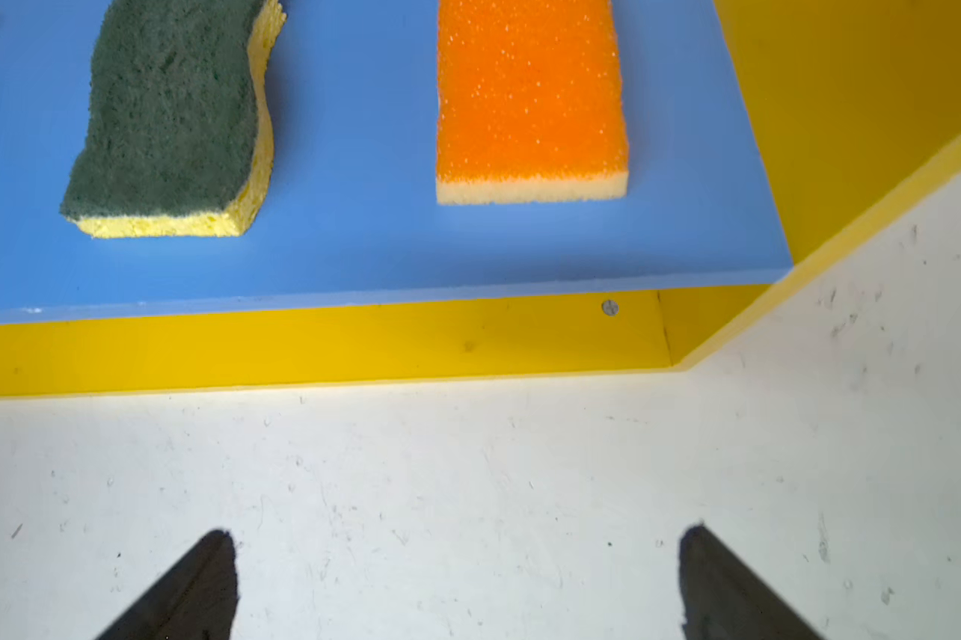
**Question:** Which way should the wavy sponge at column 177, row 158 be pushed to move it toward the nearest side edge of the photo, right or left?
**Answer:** left

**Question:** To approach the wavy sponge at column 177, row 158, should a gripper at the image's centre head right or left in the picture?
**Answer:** left

